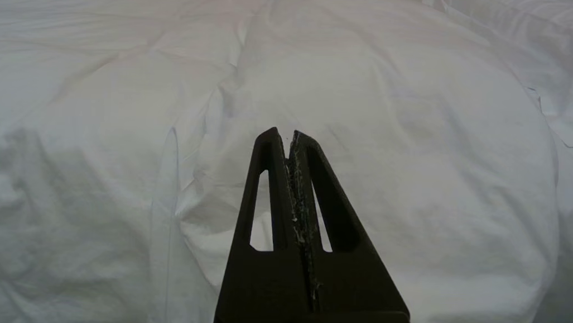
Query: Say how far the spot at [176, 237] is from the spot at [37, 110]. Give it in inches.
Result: 9.3 inches
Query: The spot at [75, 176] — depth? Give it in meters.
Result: 0.386 meters
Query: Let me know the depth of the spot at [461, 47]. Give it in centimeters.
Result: 44.7 centimeters
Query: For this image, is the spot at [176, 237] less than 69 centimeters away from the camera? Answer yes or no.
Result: yes
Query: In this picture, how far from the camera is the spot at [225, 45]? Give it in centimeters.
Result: 60.4 centimeters
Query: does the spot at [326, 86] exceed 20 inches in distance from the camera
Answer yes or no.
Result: no
